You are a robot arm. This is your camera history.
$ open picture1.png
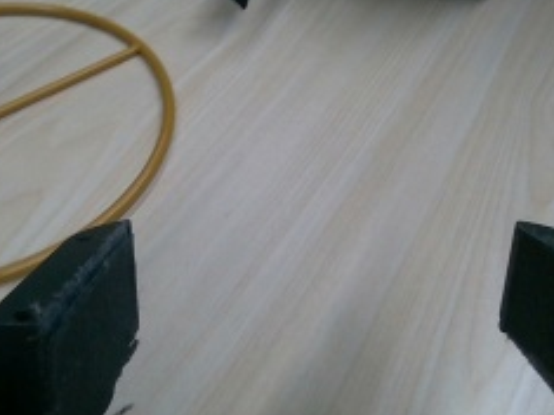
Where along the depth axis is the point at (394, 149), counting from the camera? 21.7 cm
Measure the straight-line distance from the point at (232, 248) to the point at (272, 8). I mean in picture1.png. 14.7 cm
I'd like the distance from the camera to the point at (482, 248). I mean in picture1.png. 19.0 cm
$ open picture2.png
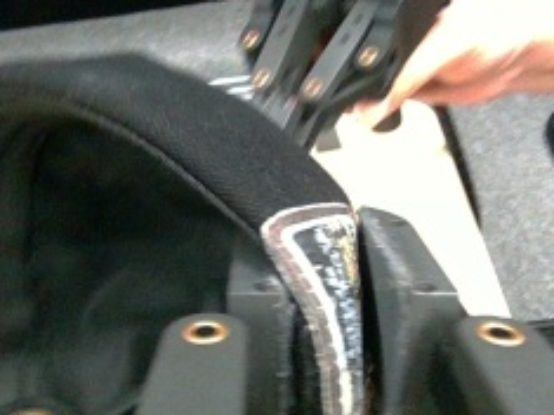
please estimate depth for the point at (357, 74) 19.1 cm
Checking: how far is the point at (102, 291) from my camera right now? 18.4 cm
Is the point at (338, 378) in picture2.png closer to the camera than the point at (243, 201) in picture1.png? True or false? True
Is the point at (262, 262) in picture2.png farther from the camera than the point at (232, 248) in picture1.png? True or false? False
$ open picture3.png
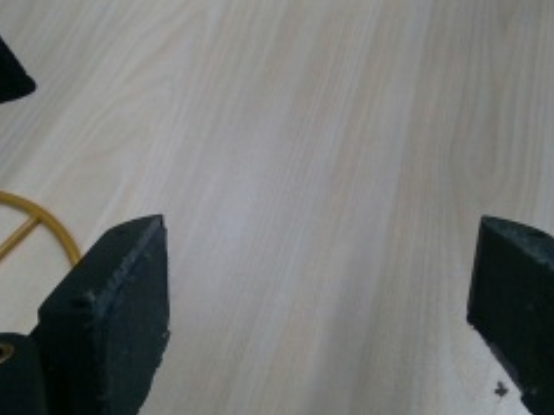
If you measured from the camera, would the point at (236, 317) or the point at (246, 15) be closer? The point at (236, 317)
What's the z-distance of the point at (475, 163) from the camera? 22.6 cm
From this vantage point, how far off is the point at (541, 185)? 21.6 cm
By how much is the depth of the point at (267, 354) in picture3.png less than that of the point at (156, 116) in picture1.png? 3.5 cm
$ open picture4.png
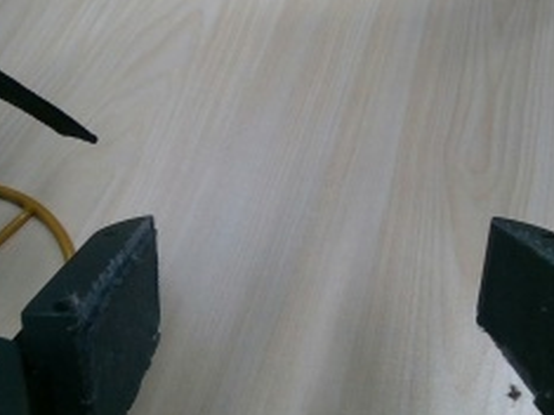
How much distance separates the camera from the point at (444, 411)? 16.7 cm
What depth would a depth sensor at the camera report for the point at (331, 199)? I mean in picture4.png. 22.1 cm
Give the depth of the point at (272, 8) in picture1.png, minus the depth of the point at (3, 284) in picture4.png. 6.0 cm
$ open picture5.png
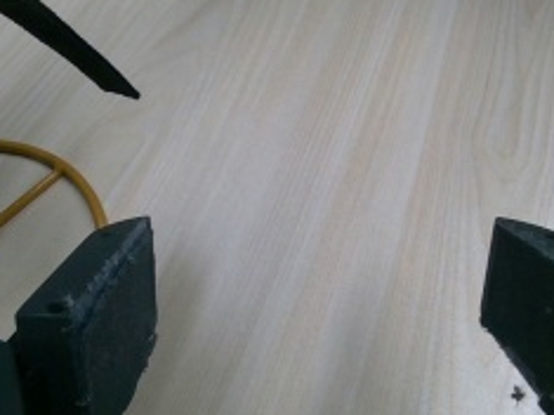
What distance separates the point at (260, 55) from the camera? 27.3 cm
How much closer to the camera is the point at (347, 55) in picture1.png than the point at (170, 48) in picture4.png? 4.0 cm
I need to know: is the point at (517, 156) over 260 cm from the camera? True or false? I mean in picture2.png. False
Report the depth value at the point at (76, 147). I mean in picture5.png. 24.3 cm
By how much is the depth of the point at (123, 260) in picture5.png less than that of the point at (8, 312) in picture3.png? 12.4 cm
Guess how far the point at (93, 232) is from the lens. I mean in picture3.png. 22.4 cm
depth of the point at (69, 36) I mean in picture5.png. 14.6 cm
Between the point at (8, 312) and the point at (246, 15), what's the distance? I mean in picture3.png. 20.4 cm
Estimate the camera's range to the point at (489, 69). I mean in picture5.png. 25.6 cm
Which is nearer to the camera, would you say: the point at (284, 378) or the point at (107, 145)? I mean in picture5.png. The point at (284, 378)
